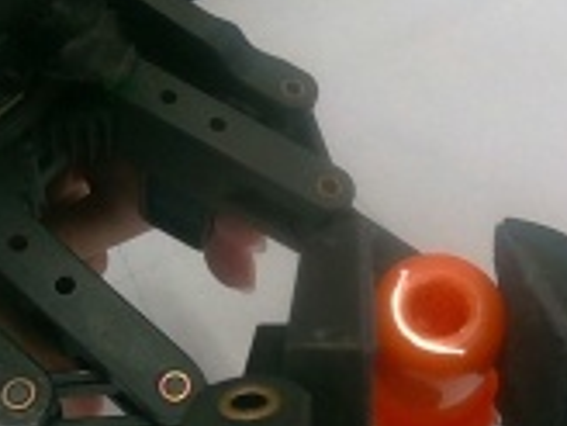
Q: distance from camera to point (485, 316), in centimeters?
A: 8.9 cm.
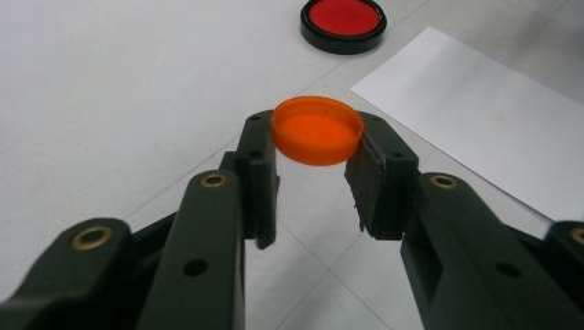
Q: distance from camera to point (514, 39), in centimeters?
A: 24.8 cm.
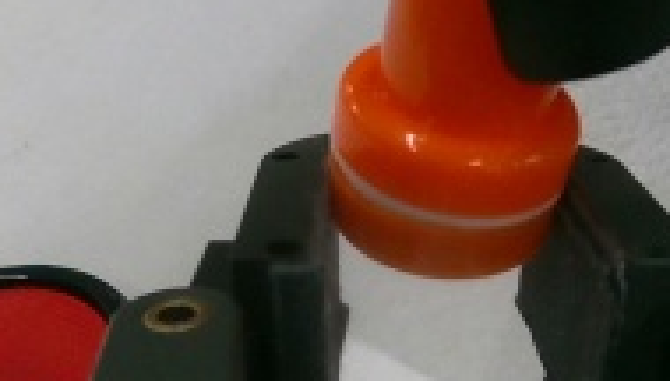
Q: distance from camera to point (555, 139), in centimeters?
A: 8.4 cm.
